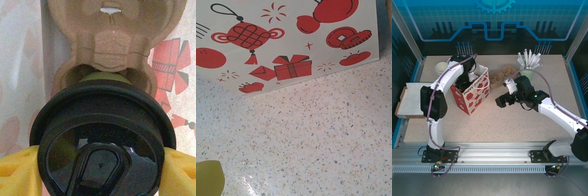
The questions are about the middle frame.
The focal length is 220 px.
In image terms, is the bag located at x=270, y=15 left of the end effector? Reply YES or NO.
Answer:
YES
0.18m forward along the gripper axis — would that still leave it short of the bag located at x=270, y=15? Reply YES or NO.
Answer:
NO
